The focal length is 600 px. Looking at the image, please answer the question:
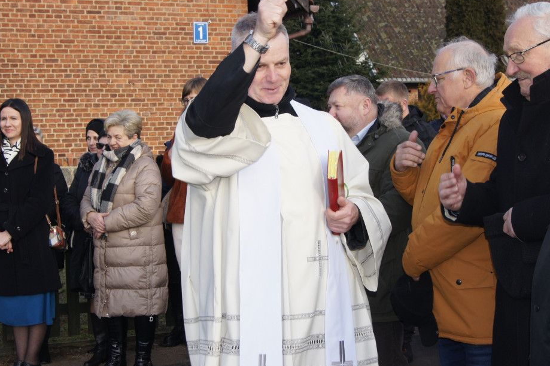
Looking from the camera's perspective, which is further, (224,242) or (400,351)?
(400,351)

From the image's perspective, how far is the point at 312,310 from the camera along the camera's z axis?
2.38 metres

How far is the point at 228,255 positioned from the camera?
232 cm

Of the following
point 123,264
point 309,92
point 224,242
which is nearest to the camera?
point 224,242

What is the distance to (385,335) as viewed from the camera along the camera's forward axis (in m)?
3.68

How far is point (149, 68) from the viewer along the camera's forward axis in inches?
378

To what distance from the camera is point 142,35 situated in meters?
9.52

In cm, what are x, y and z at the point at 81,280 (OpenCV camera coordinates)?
(-164, 83, 513)

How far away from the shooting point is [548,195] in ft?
7.30

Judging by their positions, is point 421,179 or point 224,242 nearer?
point 224,242

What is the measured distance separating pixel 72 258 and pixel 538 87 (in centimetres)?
432

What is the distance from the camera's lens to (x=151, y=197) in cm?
485

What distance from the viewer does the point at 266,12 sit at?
79.7 inches

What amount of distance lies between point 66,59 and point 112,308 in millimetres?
5807

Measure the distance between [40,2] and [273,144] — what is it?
814 cm

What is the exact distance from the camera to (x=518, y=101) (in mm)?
2563

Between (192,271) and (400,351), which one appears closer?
(192,271)

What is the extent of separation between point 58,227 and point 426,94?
11.1 meters

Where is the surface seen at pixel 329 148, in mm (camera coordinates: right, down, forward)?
(234, -148, 2572)

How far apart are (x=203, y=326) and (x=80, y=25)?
8.09m

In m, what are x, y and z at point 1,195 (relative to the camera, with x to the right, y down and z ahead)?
(-2.20, 0.10, 4.86)

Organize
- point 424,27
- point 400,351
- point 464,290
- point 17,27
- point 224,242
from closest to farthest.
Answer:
point 224,242, point 464,290, point 400,351, point 17,27, point 424,27

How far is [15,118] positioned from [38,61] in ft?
16.2
